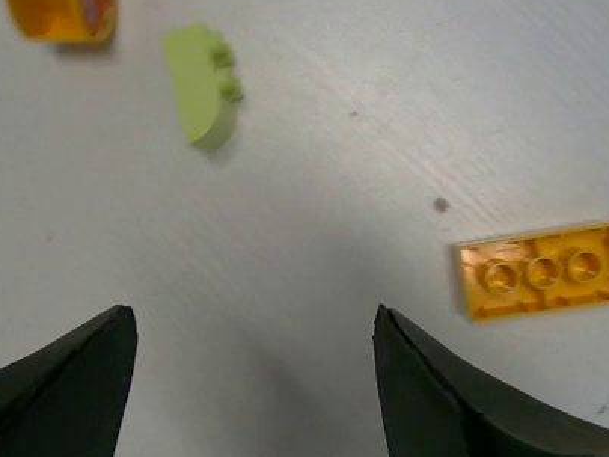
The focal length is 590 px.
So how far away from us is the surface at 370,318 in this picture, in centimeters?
26.7 cm
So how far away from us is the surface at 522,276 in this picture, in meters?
0.242 m
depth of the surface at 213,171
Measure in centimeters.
27.5 cm
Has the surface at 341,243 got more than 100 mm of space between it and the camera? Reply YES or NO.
YES
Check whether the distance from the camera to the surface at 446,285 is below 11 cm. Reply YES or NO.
NO
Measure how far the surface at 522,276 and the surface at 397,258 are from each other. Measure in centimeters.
5.3 cm
